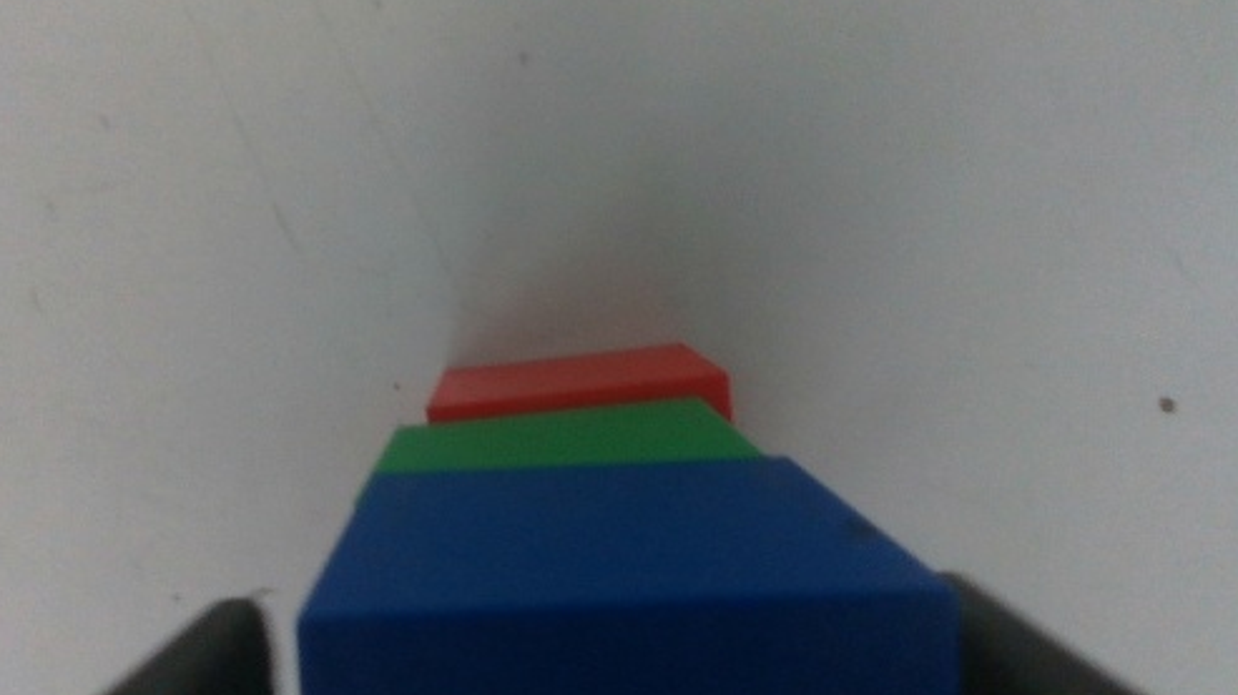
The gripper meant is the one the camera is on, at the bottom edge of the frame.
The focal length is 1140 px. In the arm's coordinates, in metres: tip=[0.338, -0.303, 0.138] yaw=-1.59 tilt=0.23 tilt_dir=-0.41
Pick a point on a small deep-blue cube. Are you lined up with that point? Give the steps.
Small deep-blue cube: at (639, 643)
Spot straight below the gripper: (594, 672)
Offset right in the image: about 0.002 m
Offset up in the image: about 0.011 m
Image right, in the arm's axes = (cos(yaw), sin(yaw)) = (cos(-1.59), sin(-1.59)) = (-0.019, -1.000)
Image up, in the arm's axes = (-sin(yaw), cos(yaw)) = (1.000, -0.019)
Move = offset right * image right + offset up * image up = 0.002 * (-0.019, -1.000) + 0.011 * (1.000, -0.019) = (0.011, -0.002) m
Goal = tip + move = (0.338, -0.303) + (0.011, -0.002) = (0.349, -0.305) m
Length of the move = sqrt(0.011^2 + (-0.002)^2) = 0.011 m
Lined up (within 0.02 m)? 0.011 < 0.02, so yes
